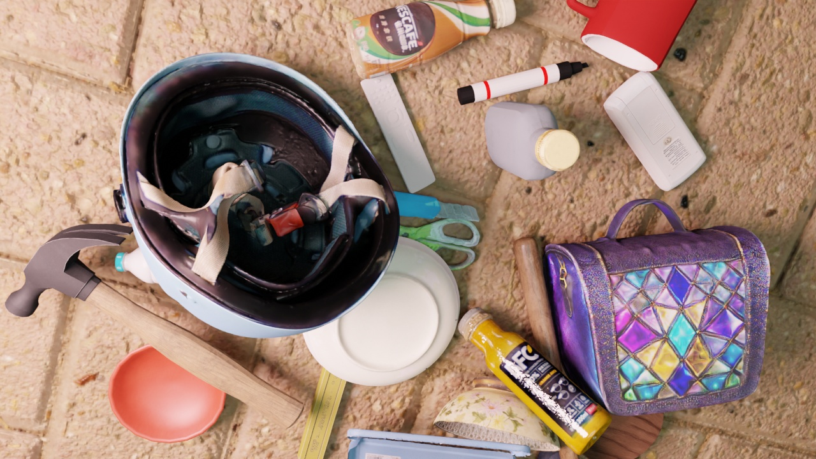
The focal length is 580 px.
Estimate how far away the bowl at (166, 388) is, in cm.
65.1
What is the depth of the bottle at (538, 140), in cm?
57.1
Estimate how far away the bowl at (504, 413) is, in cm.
68.3
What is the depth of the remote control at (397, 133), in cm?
62.4
